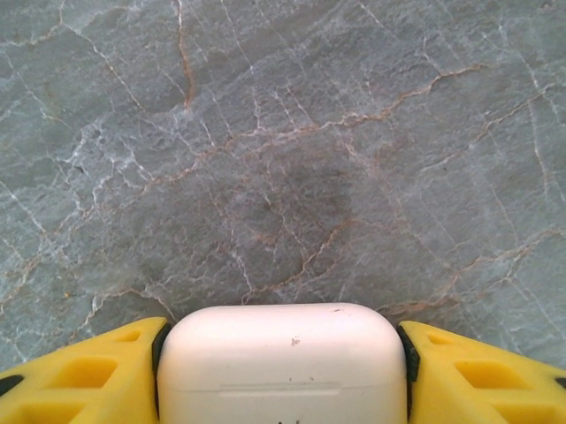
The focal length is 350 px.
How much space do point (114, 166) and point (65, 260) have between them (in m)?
0.030

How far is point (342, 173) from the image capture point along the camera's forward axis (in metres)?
0.095

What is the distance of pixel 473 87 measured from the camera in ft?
0.310

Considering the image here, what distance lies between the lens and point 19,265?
0.321 feet

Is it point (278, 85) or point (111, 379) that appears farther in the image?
point (278, 85)

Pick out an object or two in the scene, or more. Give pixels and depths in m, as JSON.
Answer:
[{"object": "white case", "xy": [283, 344], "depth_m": 0.071}]

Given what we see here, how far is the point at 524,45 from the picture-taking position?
94 mm

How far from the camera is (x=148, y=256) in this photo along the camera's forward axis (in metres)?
0.097

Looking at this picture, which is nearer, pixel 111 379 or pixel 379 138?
pixel 111 379

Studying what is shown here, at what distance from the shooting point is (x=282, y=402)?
0.069 meters

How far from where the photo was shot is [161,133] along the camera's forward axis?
9.7 cm

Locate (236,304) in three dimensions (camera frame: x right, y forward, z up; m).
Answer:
(-0.014, 0.096, -0.027)

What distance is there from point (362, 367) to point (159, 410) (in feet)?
0.144

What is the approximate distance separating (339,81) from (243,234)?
1.97 inches

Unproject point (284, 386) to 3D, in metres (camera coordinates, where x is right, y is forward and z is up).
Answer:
(0.000, 0.069, -0.036)

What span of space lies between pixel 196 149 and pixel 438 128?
6.7 cm

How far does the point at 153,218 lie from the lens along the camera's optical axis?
97 millimetres
